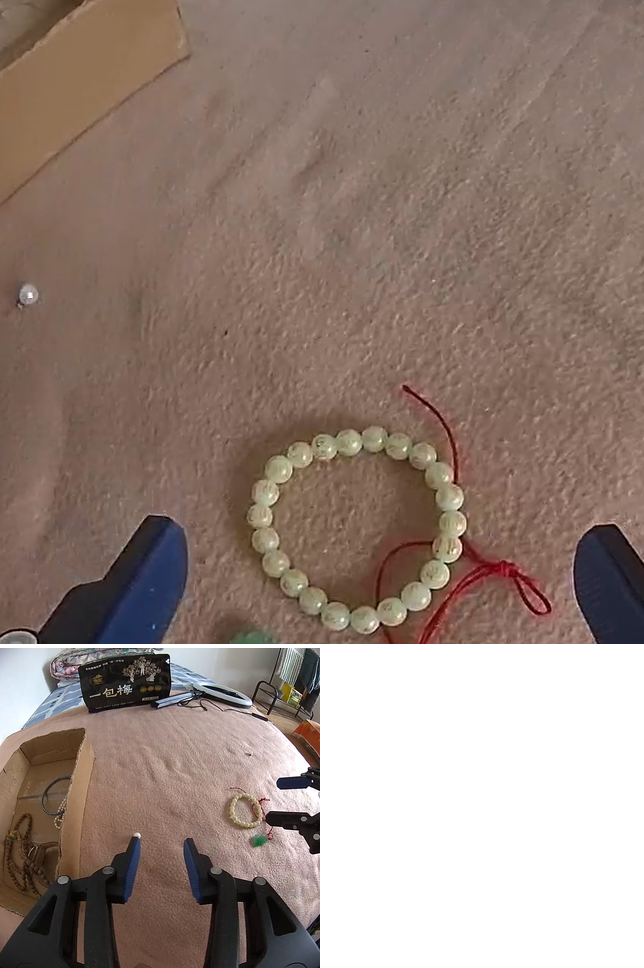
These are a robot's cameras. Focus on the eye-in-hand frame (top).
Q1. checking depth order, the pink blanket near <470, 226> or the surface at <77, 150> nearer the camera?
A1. The pink blanket near <470, 226>.

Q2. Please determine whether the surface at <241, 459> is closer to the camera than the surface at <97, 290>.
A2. Yep.

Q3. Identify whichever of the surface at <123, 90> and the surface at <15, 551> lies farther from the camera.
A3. The surface at <123, 90>.

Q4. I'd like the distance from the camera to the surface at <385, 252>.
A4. 213 millimetres.

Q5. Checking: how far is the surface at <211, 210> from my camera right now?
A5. 240 millimetres.

